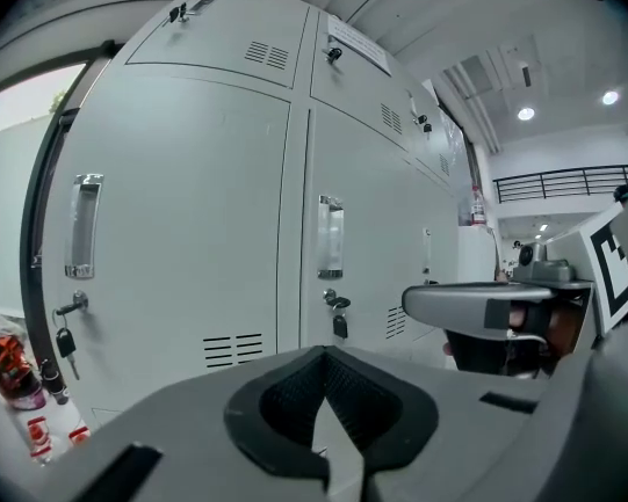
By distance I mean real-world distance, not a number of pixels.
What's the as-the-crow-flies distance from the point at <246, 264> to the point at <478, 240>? 0.722 metres
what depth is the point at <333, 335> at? 0.235 metres
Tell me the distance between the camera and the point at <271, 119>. 0.203 metres
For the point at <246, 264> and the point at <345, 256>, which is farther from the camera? The point at <345, 256>
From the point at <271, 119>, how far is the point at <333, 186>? 0.125 metres
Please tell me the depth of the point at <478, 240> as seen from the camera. 0.482 metres
